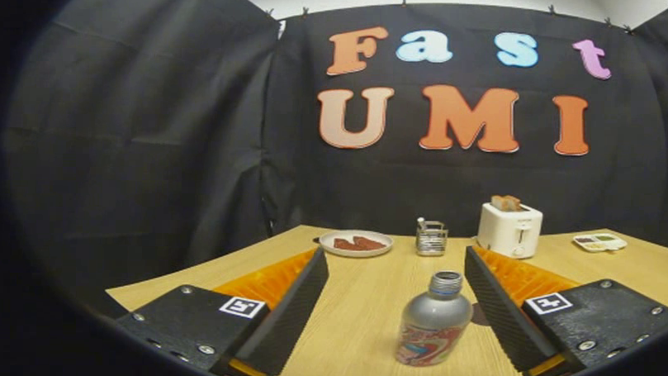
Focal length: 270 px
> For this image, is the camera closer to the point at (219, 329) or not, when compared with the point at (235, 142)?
Yes.
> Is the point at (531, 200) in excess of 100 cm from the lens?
No.
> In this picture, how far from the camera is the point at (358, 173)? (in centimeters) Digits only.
89.8
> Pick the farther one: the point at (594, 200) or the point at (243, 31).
point at (243, 31)
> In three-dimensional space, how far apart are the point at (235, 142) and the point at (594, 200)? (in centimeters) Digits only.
129.8
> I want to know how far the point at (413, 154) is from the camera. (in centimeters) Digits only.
82.2
